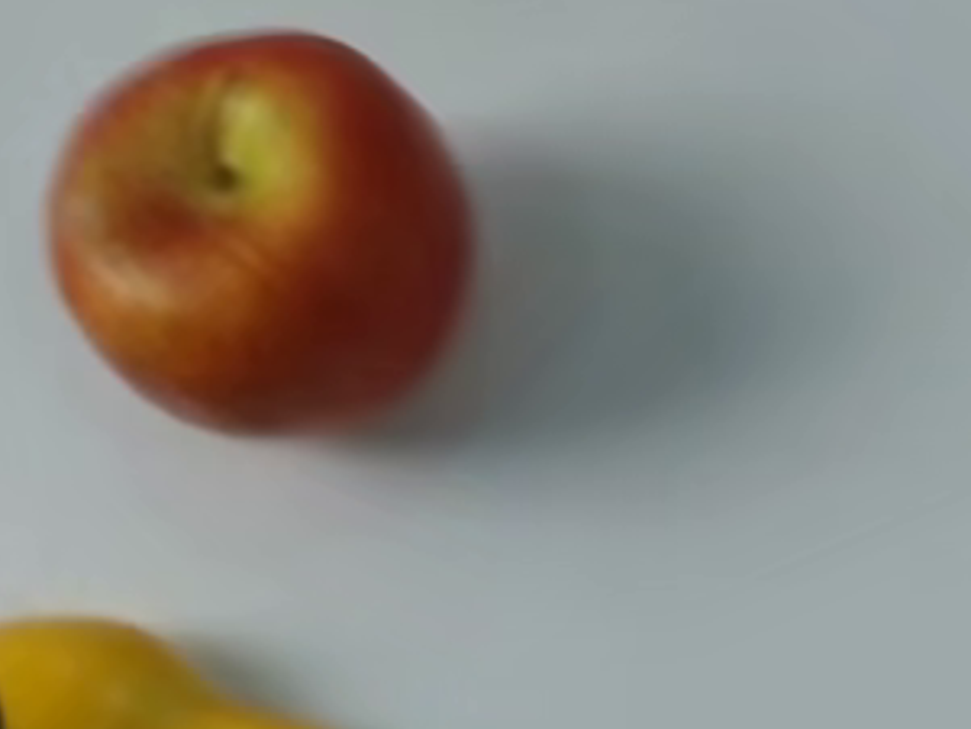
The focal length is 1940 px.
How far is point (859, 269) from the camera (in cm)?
42.6
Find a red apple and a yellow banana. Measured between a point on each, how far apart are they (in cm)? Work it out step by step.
Red apple: at (262, 217), depth ≈ 37.2 cm
Yellow banana: at (104, 708), depth ≈ 37.9 cm
Difference in the image plane ≈ 10.0 cm
Depth difference = 37.9 − 37.2 = 0.7 cm
Total distance = √(difference in the image plane² + depth difference²) = √(10.0² + 0.7²) = 10.0 cm
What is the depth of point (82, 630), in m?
0.388
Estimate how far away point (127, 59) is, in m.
0.468
